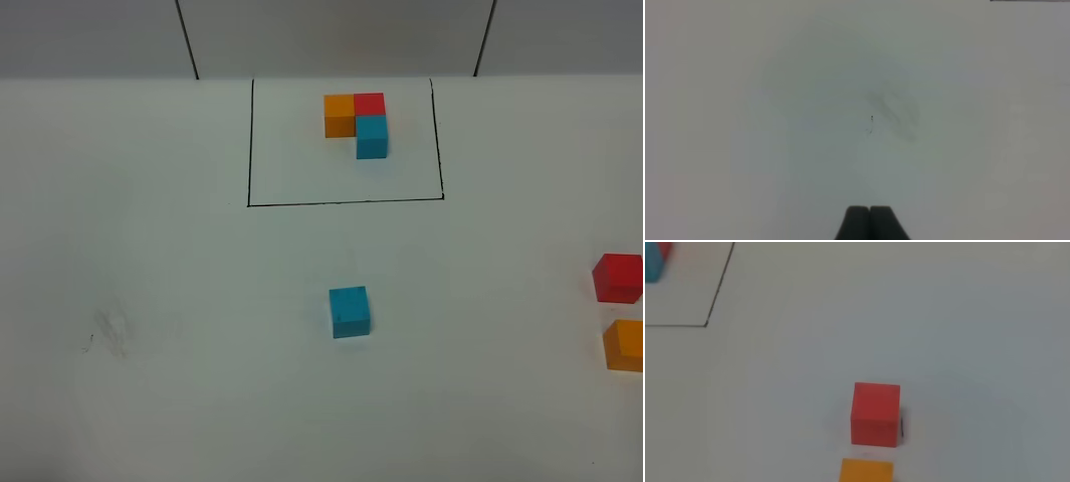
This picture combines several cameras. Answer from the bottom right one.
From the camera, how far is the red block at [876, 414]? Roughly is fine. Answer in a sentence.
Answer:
The red block at [876, 414] has a depth from the camera of 40 centimeters.
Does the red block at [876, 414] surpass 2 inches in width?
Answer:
no
